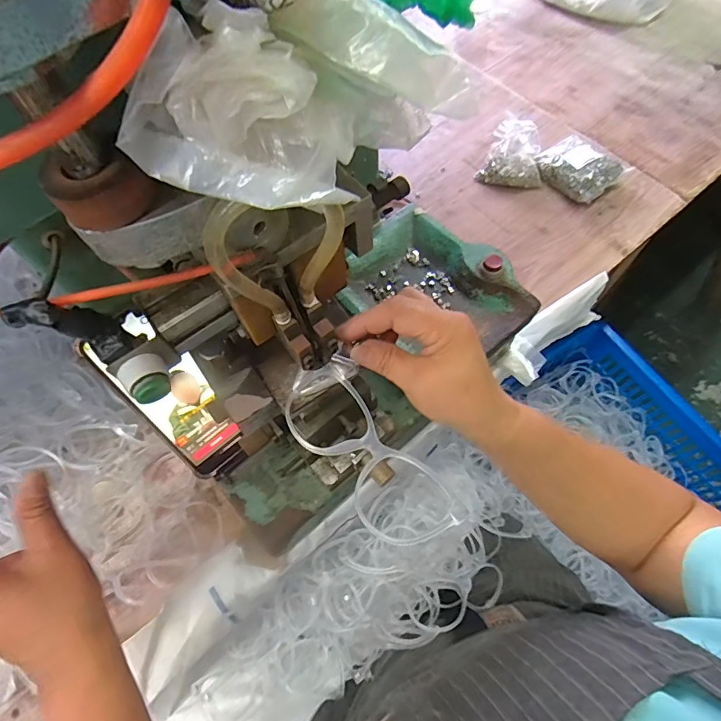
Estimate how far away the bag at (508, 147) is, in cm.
59.4
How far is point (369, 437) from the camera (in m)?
0.28
